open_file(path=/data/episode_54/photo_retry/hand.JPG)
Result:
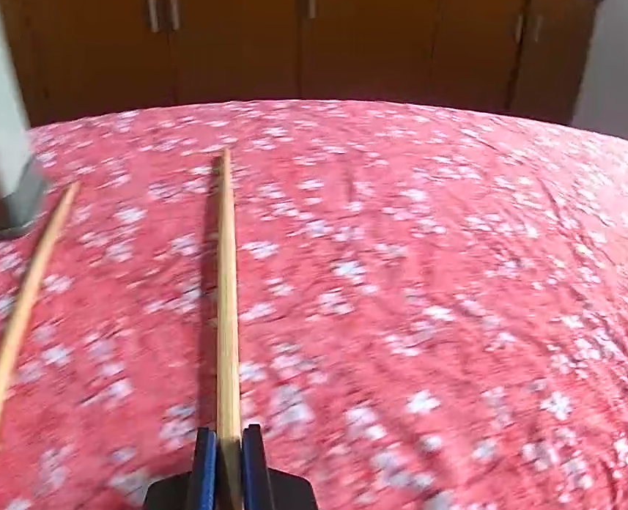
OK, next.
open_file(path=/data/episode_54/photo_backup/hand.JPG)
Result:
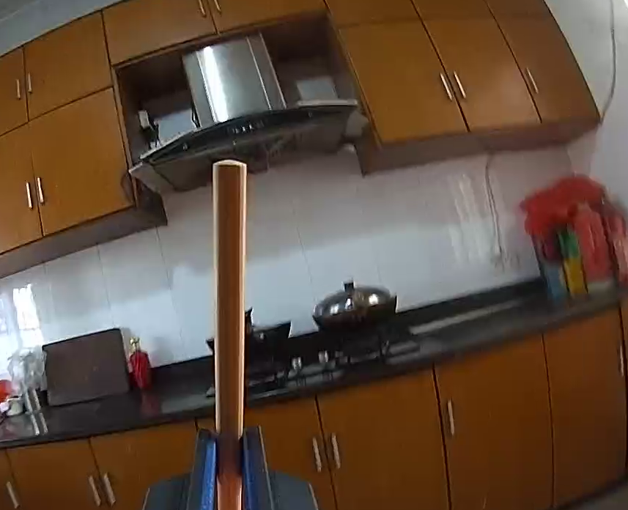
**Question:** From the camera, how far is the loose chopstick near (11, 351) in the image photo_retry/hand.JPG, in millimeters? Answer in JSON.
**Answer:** {"result_mm": 137}

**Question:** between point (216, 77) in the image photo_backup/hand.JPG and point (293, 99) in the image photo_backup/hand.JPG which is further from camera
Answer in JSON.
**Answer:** {"result": "point (293, 99) in the image photo_backup/hand.JPG"}

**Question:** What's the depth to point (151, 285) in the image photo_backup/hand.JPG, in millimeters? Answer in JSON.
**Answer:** {"result_mm": 1913}

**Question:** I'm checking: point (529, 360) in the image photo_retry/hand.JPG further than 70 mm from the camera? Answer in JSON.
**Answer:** {"result": true}

